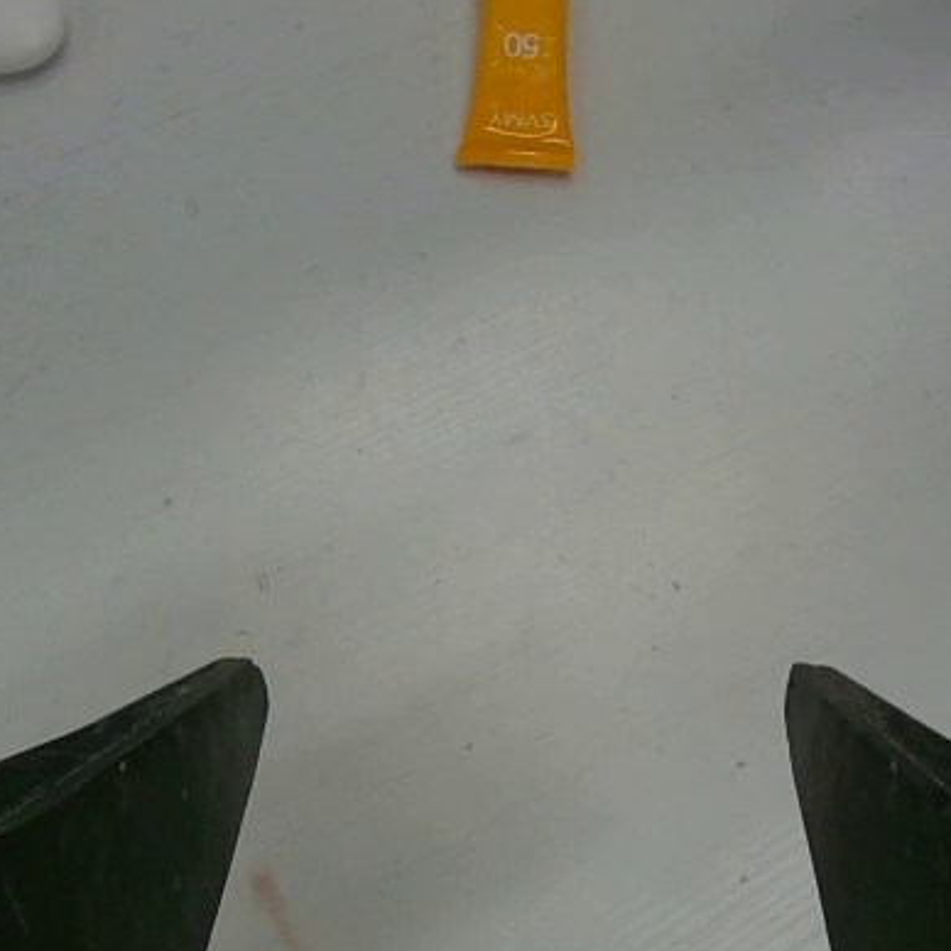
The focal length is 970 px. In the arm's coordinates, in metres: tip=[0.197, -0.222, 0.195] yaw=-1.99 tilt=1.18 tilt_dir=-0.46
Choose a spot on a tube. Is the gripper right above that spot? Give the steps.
Tube: pixel (520, 77)
Spot straight below the gripper: (486, 779)
Error right in the image ≈ 0.006 m
Error up in the image ≈ 0.266 m
Image right, in the arm's axes = (cos(yaw), sin(yaw)) = (cos(-1.99), sin(-1.99)) = (-0.407, -0.913)
Image up, in the arm's axes = (-sin(yaw), cos(yaw)) = (0.913, -0.407)
Move = error right · image right + error up · image up = 0.006 · (-0.407, -0.913) + 0.266 · (0.913, -0.407) = (0.240, -0.114) m
Target = tip + move = (0.197, -0.222) + (0.240, -0.114) = (0.437, -0.336) m
Length of the move = √(0.240² + (-0.114)²) = 0.266 m
Lined up (within 0.02 m)? 0.266 ≥ 0.02, so no
